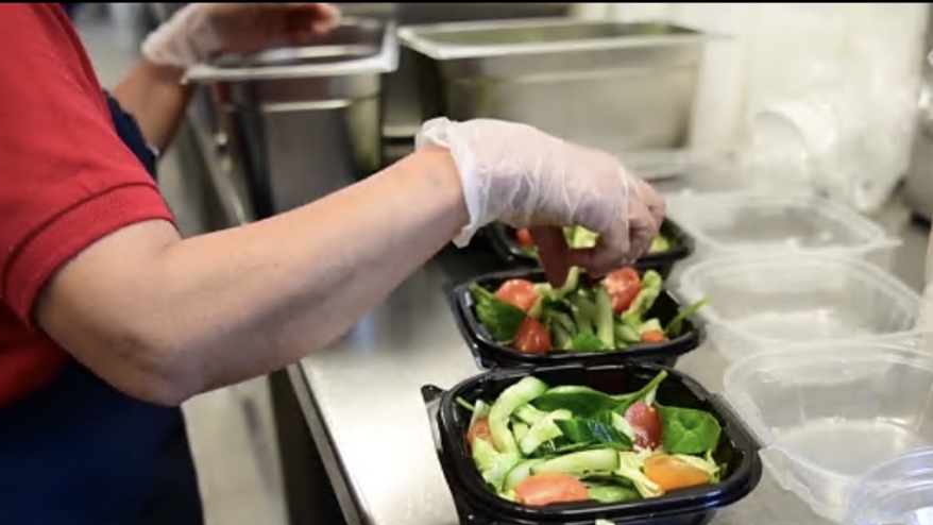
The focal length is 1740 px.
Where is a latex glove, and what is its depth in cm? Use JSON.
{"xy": [548, 192], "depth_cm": 106.2}
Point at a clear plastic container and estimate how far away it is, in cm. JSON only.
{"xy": [796, 302], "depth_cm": 133.7}
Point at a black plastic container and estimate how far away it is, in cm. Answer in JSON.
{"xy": [586, 515], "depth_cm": 94.3}
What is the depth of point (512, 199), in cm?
104.8
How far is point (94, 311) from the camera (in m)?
0.920
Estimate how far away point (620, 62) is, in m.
1.510
